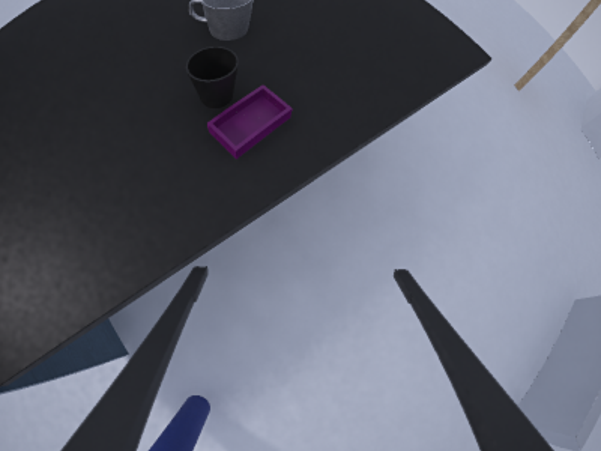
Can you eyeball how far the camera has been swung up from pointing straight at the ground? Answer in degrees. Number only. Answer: 17
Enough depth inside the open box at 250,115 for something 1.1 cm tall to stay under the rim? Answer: yes
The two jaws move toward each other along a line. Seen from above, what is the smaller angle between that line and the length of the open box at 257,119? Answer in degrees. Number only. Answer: 46
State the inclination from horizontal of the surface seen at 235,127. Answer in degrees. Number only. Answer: 1
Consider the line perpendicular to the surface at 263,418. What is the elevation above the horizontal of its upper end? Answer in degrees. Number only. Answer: 90
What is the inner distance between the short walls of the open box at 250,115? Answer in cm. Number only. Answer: 10.2
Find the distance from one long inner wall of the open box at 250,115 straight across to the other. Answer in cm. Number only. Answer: 5.4
